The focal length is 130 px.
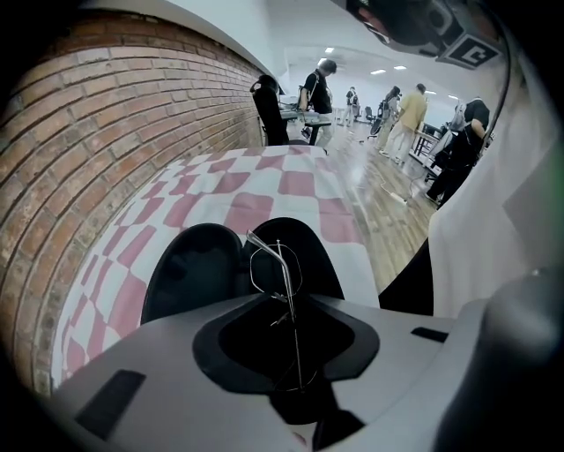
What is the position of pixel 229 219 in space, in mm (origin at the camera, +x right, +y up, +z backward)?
(-75, 11, -183)

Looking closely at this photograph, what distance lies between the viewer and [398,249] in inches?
34.47

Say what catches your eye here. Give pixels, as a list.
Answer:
- open glasses case (190, 270)

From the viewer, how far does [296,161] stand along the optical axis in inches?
11.56

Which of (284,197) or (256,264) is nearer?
(256,264)

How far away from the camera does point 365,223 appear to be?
1.081 m

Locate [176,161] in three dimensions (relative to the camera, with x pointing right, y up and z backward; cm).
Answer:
(-42.0, 26.0, -41.7)

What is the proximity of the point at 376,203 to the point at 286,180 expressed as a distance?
1.428 m

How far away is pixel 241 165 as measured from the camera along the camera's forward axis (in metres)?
0.303

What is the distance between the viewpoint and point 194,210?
0.201m

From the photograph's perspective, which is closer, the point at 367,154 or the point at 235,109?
the point at 235,109

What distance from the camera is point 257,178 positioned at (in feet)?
0.830

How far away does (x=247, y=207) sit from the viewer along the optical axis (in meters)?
0.198

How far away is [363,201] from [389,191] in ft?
1.699

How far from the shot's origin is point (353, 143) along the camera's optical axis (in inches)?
104.41

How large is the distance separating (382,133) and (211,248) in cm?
363.1

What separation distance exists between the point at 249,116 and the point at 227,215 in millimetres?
1587
